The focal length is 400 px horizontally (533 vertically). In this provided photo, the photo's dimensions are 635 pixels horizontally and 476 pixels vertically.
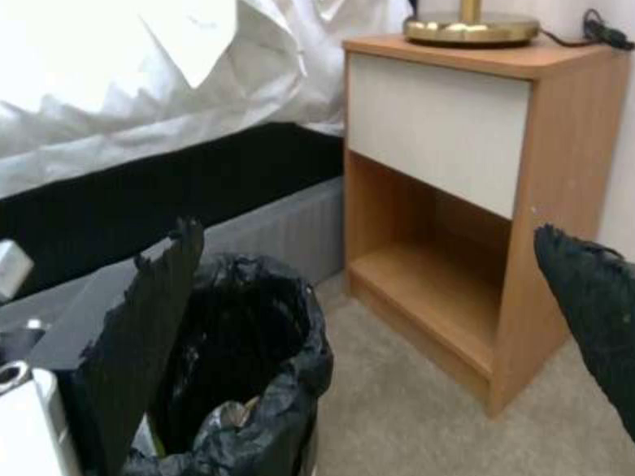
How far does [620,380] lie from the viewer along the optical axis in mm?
87

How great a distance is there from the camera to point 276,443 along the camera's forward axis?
1.104 feet

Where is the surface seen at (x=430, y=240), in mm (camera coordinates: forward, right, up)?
(986, 286, -4)

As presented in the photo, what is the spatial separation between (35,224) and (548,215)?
0.790 meters

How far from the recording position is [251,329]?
0.561 m

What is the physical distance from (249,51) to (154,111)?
0.524ft

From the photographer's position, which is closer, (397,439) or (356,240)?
(397,439)

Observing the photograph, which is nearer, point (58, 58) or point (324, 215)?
point (58, 58)

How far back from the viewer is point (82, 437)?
0.072m

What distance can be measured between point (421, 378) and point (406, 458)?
0.148 metres

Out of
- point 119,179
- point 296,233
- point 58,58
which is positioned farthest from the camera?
point 296,233

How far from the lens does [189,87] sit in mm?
632

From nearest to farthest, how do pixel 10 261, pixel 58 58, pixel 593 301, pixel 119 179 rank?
pixel 593 301 < pixel 10 261 < pixel 58 58 < pixel 119 179

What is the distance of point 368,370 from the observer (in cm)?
76.2

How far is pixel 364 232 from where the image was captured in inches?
36.23

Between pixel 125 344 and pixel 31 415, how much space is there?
0.063 feet

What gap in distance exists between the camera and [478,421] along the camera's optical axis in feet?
2.168

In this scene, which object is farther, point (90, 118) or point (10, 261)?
point (90, 118)

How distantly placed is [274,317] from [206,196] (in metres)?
0.313

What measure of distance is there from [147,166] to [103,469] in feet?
2.240

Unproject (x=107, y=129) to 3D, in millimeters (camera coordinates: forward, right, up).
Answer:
(591, -304, 119)

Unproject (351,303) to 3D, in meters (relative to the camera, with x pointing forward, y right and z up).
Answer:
(0.925, 0.081, -0.114)

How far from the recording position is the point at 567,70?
1.734ft
